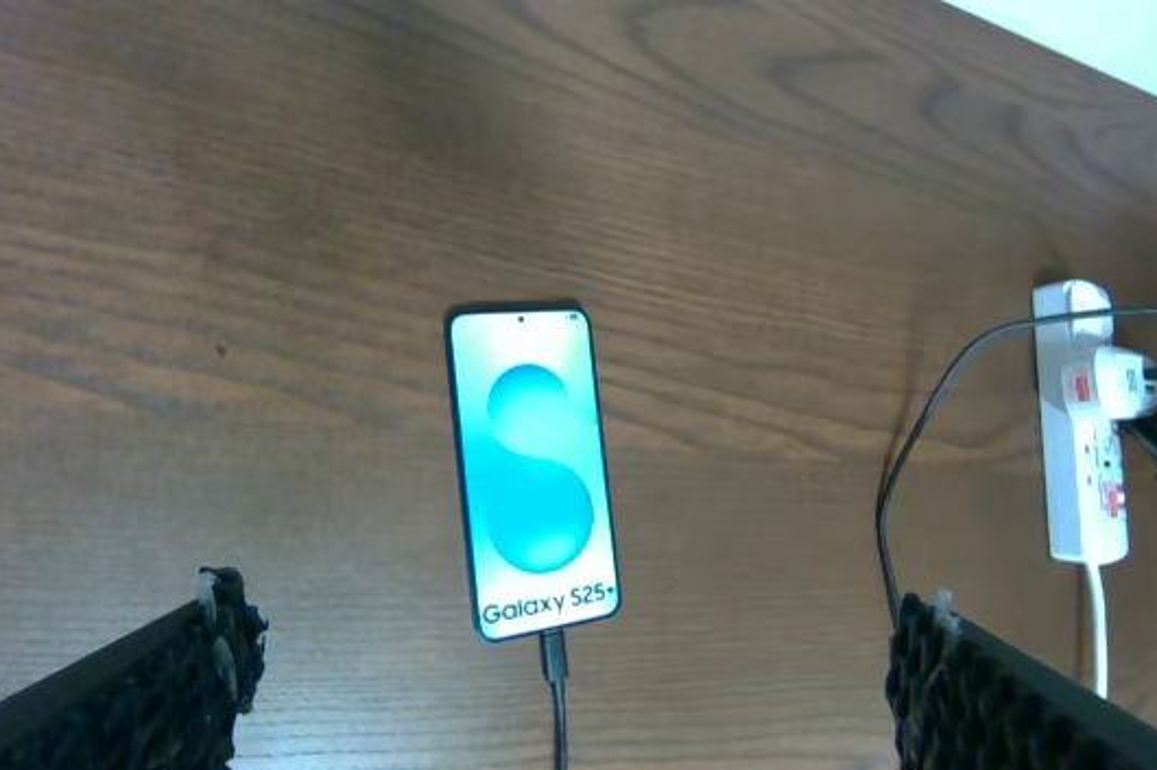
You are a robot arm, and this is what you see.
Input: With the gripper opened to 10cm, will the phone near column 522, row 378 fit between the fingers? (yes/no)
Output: Yes
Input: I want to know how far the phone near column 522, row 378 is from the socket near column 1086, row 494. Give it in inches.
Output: About 16.5in
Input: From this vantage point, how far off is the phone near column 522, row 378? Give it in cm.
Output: About 34.7cm
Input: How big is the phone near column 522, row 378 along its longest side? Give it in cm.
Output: About 15.9cm
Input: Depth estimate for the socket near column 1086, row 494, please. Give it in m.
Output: About 0.495m
